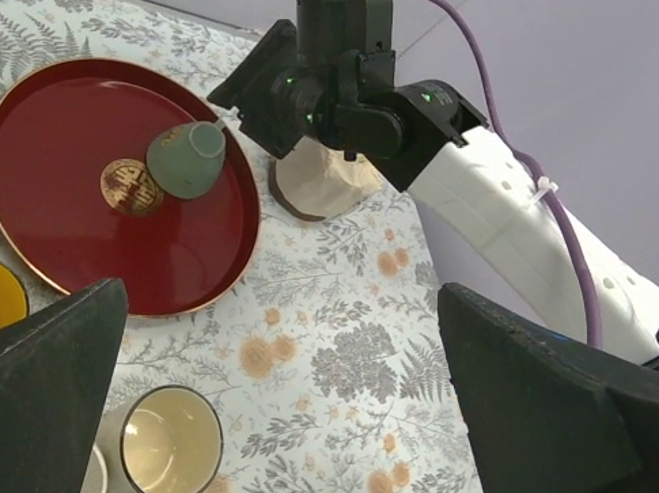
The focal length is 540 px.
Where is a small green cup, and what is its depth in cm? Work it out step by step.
Pixel: (185, 156)
Edge pixels: (147, 163), (223, 158)
Apparent size = √((223 - 147)² + (163 - 158)²) = 76 px
Physical size ≈ 8.5 cm
Depth = focal length × physical size / apparent size = 540 × 8.5 / 76 = 60.4 cm
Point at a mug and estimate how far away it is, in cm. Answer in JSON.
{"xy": [162, 442], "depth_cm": 46.8}
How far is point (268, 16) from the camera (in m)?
0.812
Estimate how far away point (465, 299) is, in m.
0.129
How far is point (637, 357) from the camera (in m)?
0.311
